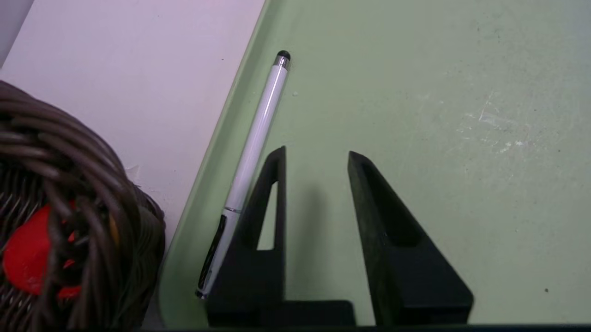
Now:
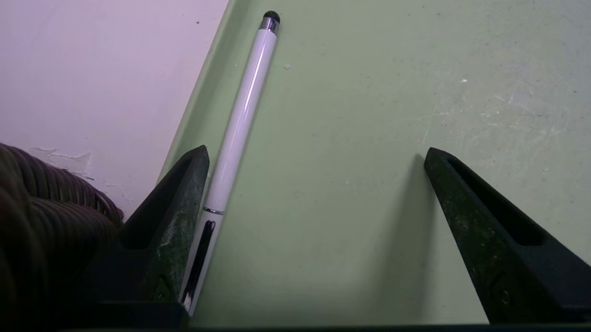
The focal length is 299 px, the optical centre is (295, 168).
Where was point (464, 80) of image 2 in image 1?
[441, 102]
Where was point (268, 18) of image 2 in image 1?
[280, 56]
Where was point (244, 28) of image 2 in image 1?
[260, 64]
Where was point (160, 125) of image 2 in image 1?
[194, 142]
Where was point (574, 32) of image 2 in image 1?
[533, 61]
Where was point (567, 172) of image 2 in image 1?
[530, 177]
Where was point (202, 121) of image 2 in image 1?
[227, 138]
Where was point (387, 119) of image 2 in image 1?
[377, 135]
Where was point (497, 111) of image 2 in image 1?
[470, 127]
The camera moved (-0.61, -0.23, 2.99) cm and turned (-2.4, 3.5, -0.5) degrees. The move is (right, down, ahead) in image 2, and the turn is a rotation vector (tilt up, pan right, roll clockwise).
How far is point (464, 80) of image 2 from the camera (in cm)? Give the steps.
Match in image 1: (441, 102)
Lens distortion: small
With the camera's turn undone = (441, 102) rotated by (2.4, -3.5, 0.5) degrees = (421, 92)
Disparity in x = 421 - 464 = -43 px
Pixels from centre = 421 - 295 = 126 px
Depth = (focal length × move right - pixels from centre × move ahead) / disparity = (299 × (-0.61) - 126 × 2.99) / (-43) = (-182.39 - 376.74) / (-43) = -559.13 / (-43) = 13.0 cm
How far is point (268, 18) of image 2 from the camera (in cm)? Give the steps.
Match in image 1: (280, 56)
Lens distortion: small
With the camera's turn undone = (280, 56) rotated by (2.4, -3.5, 0.5) degrees = (262, 41)
Disparity in y = 41 - 18 = 23 px
Pixels from centre = 41 - 168 = -127 px
Depth = (focal length × move down - pixels from centre × move ahead) / disparity = (299 × (-0.23) - (-127) × 2.99) / 23 = (-68.77 - (-379.73)) / 23 = 310.96 / 23 = 13.5 cm
